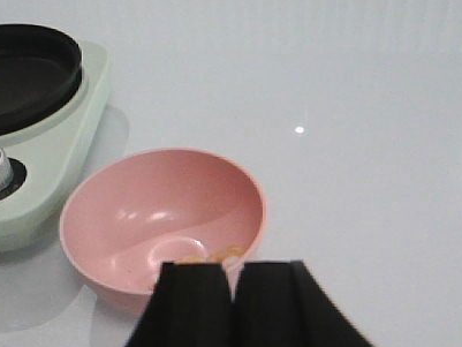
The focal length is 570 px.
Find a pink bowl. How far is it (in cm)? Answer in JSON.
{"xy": [158, 205], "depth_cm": 42.0}
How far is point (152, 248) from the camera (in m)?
0.41
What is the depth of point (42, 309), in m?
0.39
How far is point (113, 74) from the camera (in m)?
0.62
